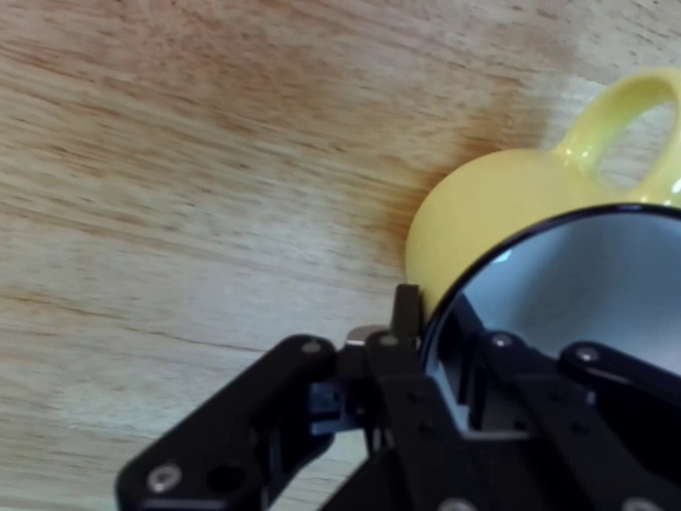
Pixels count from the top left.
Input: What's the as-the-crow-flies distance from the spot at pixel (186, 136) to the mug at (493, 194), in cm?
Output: 11.0
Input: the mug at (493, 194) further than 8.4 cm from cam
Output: yes
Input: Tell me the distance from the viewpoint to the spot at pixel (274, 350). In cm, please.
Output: 12.1
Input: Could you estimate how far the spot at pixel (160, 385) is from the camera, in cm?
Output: 22.8
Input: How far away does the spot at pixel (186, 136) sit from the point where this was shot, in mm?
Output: 189
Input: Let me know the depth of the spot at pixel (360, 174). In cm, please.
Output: 20.5
